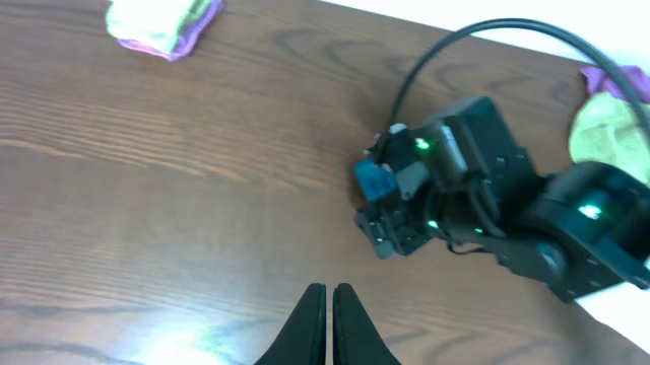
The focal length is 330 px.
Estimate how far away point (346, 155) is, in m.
0.520
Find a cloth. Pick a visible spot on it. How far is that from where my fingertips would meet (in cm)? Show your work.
Where the fingertips would meet: at (323, 299), depth ≈ 9.5 cm
Cloth: at (164, 34), depth ≈ 46.4 cm
Ahead = object depth − fingertip depth = 46.4 − 9.5 = 36.9 cm
Right of the fingertips ≈ -23.1 cm
Down from the fingertips ≈ -24.5 cm
Straight-line distance = √(ahead² + right² + down²) = √(36.9² + (-23.1)² + (-24.5)²) = 50.0 cm
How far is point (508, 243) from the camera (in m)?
0.220
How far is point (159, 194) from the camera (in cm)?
45.4
